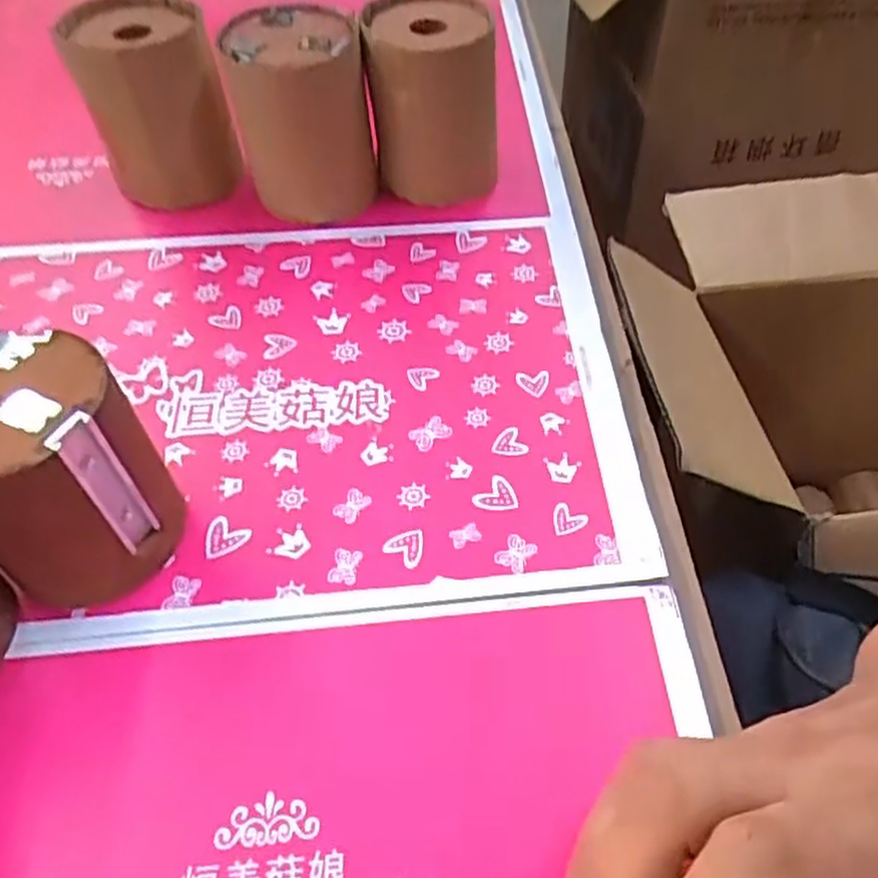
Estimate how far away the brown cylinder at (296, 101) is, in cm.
49.5
